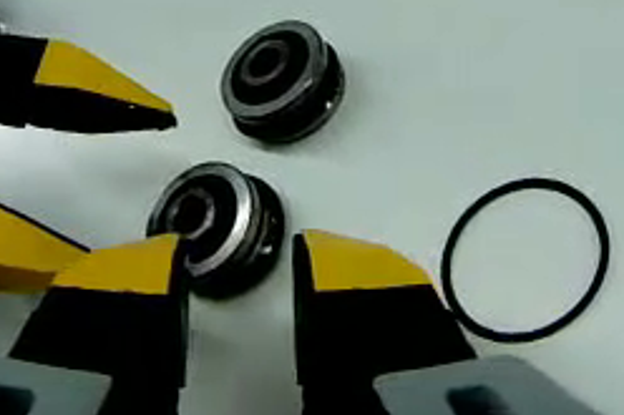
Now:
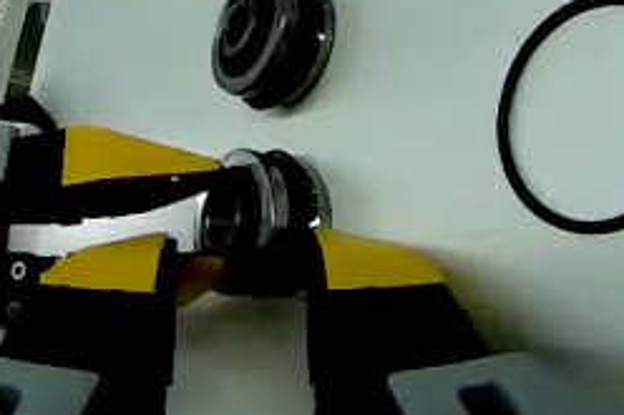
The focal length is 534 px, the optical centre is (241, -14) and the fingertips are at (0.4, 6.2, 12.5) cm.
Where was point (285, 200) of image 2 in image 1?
[257, 221]
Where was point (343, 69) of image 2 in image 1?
[332, 134]
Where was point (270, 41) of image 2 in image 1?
[291, 92]
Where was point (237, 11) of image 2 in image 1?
[268, 49]
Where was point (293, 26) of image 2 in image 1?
[313, 89]
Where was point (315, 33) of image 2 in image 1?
[325, 100]
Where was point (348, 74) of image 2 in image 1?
[335, 140]
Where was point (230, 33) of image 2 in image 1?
[254, 65]
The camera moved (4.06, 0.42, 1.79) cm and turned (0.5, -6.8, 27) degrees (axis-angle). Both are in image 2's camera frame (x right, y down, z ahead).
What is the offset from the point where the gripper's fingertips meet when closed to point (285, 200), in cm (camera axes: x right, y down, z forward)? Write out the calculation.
In image 1: (257, 221)
Lens distortion: large, but it has little effect on this depth
Without the rotation = (257, 221) rotated by (-0.5, 6.8, -27) degrees = (428, 183)
Disparity in x = 428 - 285 = 143 px
Pixels from centre = 428 - 241 = 187 px
Depth = (focal length * move right - pixels from centre * move ahead) / disparity = (534 * 4.06 - 187 * 1.79) / 143 = (2168.04 - 334.73) / 143 = 1833.31 / 143 = 12.8 cm
Right of the camera ~ 1.1 cm
Down from the camera ~ 5.5 cm
From the fingertips = (right, down, depth) - fingertips = (1.1, 5.5, 12.8) - (0.4, 6.2, 12.5) = (0.7, -0.7, 0.3) cm
Between the fingers? yes
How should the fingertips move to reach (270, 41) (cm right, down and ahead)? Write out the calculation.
In image 1: (291, 92)
Lens distortion: small
Without the rotation = (291, 92) rotated by (-0.5, 6.8, -27) degrees = (399, 49)
Disparity in x = 399 - 270 = 129 px
Pixels from centre = 399 - 241 = 158 px
Depth = (focal length * move right - pixels from centre * move ahead) / disparity = (534 * 4.06 - 158 * 1.79) / 129 = (2168.04 - 282.82) / 129 = 1885.22 / 129 = 14.6 cm
Right of the camera = (x - centre x) * depth / focal length = (270 - 241) * 14.6 / 534 = 0.8 cm
Down from the camera = (y - centre y) * depth / focal length = (41 - (-14)) * 14.6 / 534 = 1.5 cm
From the fingertips = (right, down, depth) - fingertips = (0.8, 1.5, 14.6) - (0.4, 6.2, 12.5) = (0.4, -4.7, 2.1) cm
Between the fingers? no
